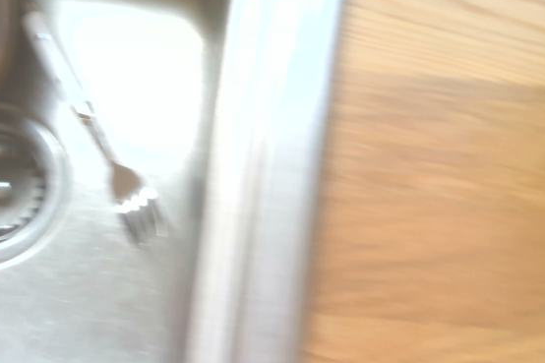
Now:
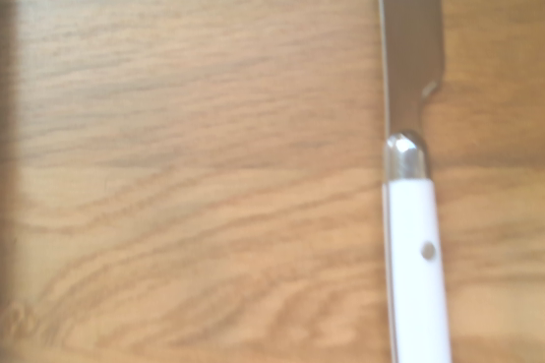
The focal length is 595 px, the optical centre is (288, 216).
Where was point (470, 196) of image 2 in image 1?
out of view
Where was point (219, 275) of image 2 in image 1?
out of view
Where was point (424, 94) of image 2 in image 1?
out of view
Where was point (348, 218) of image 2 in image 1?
out of view
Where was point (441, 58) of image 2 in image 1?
out of view
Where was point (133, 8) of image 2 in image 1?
[401, 205]
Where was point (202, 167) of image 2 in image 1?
[443, 323]
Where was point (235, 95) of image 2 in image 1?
[470, 272]
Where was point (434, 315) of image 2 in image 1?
out of view
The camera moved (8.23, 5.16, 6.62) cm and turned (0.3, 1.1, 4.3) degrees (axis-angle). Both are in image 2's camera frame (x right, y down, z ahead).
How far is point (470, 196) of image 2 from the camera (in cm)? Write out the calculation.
Same point in image 1: out of view, so can't triangulate
Depth ≈ 16.8 cm
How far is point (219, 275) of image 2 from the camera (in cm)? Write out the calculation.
Same point in image 1: out of view, so can't triangulate
Depth ≈ 16.4 cm
